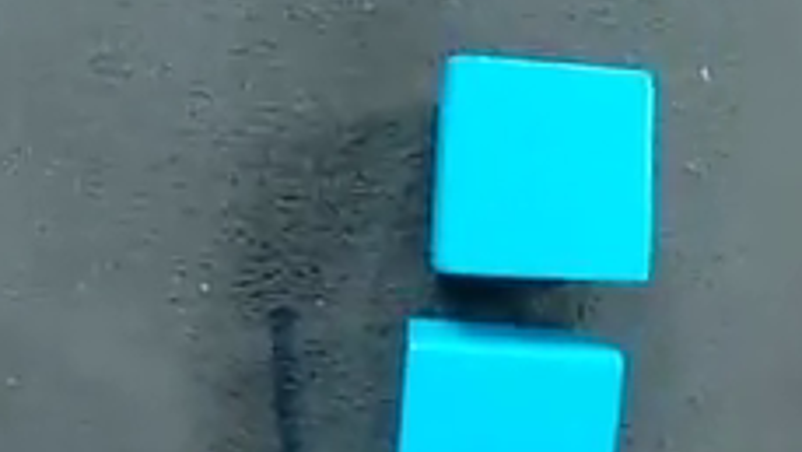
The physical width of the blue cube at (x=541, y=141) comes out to 30 millimeters.
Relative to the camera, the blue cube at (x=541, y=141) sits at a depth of 100 millimeters.
